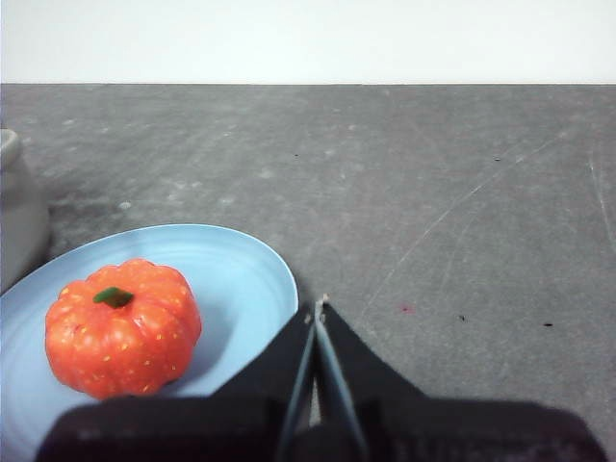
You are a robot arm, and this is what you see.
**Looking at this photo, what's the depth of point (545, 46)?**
about 653 millimetres

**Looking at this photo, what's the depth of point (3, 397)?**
about 247 millimetres

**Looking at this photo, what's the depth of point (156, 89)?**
about 763 millimetres

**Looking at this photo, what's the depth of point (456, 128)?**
about 547 millimetres

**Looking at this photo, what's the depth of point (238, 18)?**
about 711 millimetres

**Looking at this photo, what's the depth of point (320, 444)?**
about 89 millimetres

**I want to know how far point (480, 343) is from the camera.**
about 269 millimetres

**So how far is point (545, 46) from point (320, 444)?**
about 732 millimetres

